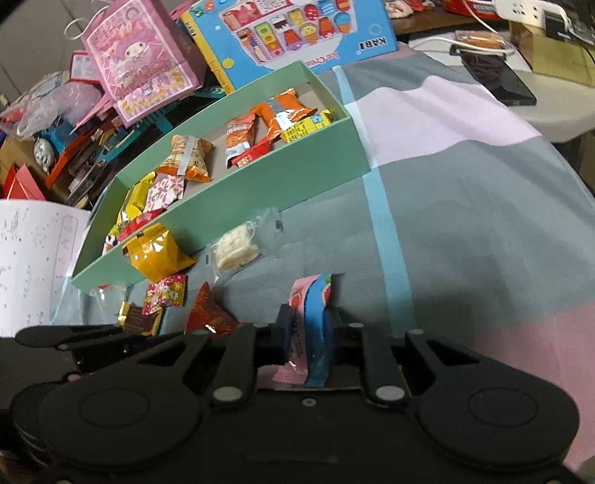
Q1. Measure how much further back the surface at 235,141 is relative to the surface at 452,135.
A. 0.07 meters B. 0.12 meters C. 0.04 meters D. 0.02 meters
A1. B

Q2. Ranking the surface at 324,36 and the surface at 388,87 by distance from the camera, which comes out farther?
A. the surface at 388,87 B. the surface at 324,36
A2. B

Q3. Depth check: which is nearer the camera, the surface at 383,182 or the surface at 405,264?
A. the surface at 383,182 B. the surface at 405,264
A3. B

